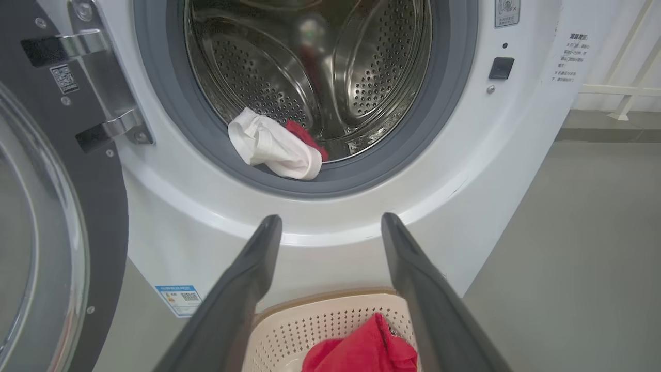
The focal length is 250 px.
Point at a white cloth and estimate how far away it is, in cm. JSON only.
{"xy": [274, 149], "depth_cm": 30.9}
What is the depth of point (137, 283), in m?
0.590
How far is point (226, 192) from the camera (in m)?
0.345
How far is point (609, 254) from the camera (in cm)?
65.1
